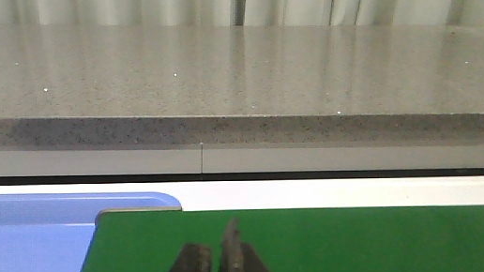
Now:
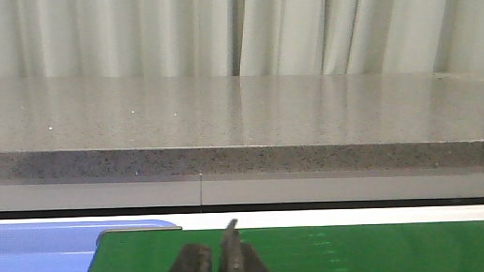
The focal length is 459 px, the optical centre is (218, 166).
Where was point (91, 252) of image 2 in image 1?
[91, 227]
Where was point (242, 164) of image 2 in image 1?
[244, 133]
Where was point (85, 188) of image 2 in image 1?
[83, 155]
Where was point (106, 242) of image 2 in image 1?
[106, 224]
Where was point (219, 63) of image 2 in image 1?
[221, 11]
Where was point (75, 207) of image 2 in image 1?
[74, 174]
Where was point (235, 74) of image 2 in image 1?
[239, 24]
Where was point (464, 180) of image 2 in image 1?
[471, 151]
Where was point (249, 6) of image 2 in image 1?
out of view
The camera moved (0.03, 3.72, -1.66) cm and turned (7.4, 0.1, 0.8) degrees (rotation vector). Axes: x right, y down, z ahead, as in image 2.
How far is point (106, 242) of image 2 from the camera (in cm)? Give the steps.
Same point in image 1: (106, 224)
Lens distortion: small
Corrected for the turn = (106, 224) rotated by (-7.4, -0.1, -0.8) degrees = (104, 287)
Disparity in y = 287 - 242 = 45 px
Pixels from centre = 287 - 166 = 121 px
Depth = (focal length * move down - pixels from centre * move ahead) / disparity = (459 * 3.72 - 121 * (-1.66)) / 45 = (1707.48 - (-200.86)) / 45 = 1908.34 / 45 = 42.4 cm
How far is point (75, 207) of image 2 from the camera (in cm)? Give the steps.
Same point in image 1: (74, 174)
Lens distortion: small
Corrected for the turn = (74, 174) rotated by (-7.4, -0.1, -0.8) degrees = (72, 236)
Disparity in y = 236 - 207 = 29 px
Pixels from centre = 236 - 166 = 70 px
Depth = (focal length * move down - pixels from centre * move ahead) / disparity = (459 * 3.72 - 70 * (-1.66)) / 29 = (1707.48 - (-116.2)) / 29 = 1823.68 / 29 = 62.9 cm
